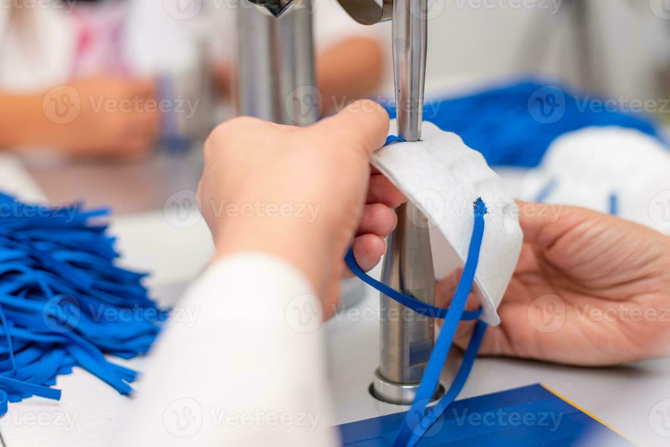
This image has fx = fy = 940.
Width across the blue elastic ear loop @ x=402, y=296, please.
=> Approx. 0.5 centimetres
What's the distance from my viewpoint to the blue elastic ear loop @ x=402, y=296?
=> Approx. 47.3 centimetres
